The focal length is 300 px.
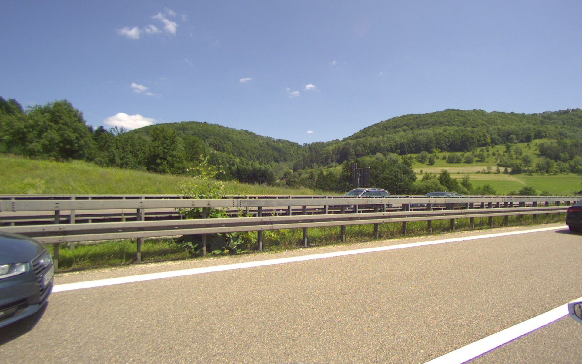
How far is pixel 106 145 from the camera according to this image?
165 feet

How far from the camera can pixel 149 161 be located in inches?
2277

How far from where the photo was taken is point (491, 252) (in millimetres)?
6864

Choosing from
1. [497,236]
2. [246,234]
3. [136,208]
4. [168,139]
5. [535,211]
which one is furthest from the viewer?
[168,139]

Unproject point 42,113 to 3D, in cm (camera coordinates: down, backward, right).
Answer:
(-995, -4358, -3656)

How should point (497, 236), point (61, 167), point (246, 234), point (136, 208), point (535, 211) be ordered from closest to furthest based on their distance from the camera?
point (136, 208)
point (246, 234)
point (497, 236)
point (535, 211)
point (61, 167)

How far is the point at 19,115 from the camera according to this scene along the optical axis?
141 ft

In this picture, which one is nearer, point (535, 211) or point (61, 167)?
point (535, 211)

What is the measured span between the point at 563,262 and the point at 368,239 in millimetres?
4227

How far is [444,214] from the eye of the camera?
10.6 meters

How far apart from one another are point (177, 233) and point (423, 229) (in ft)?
27.4

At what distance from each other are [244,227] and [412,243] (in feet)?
14.4

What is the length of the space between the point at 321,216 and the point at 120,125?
57619 millimetres

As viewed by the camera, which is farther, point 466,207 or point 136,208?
point 466,207

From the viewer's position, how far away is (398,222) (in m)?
10.1

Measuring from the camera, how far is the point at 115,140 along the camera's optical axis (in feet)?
167

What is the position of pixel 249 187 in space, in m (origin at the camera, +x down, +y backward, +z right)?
(0.33, -31.66, -4.69)

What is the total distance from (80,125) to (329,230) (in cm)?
5102

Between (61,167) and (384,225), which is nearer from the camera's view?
(384,225)

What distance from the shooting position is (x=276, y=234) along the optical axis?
8.15 meters

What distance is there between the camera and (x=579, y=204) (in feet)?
33.1

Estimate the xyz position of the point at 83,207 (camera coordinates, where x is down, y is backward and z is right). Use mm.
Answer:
(407, -5481, -3846)

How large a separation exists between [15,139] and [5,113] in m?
4.60
